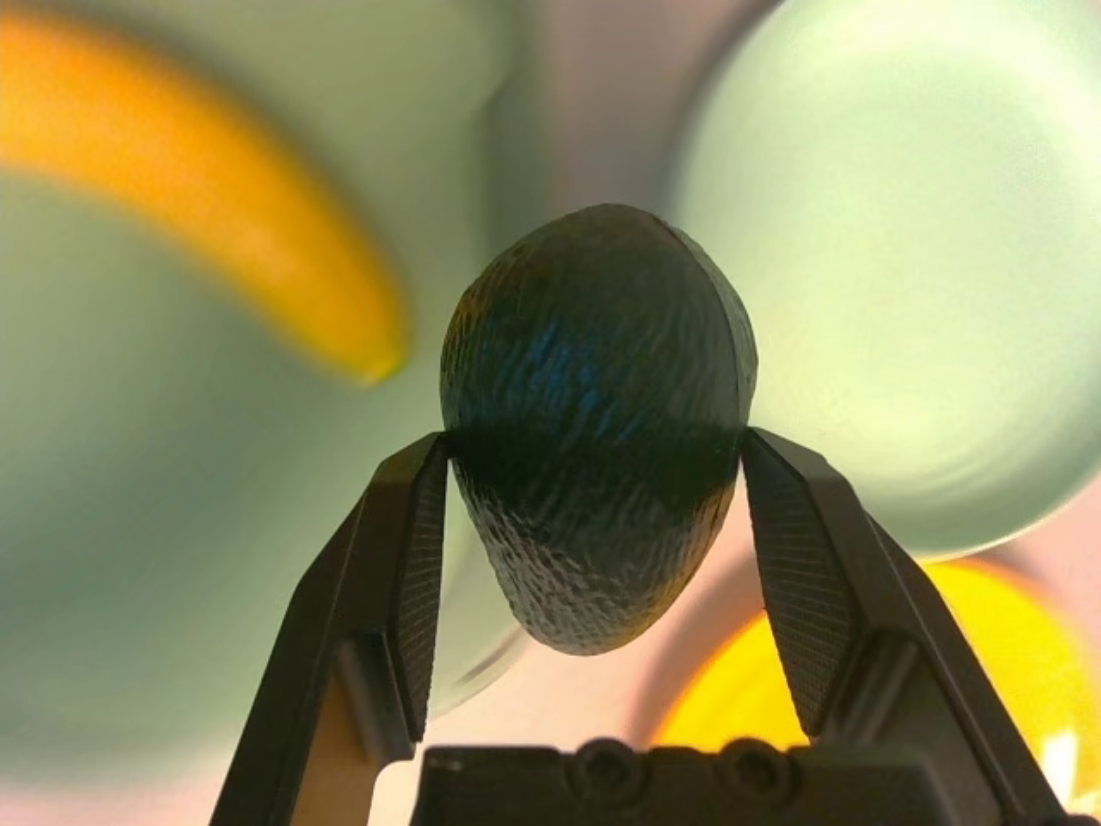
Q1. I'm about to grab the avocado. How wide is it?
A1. Approx. 6.4 centimeters.

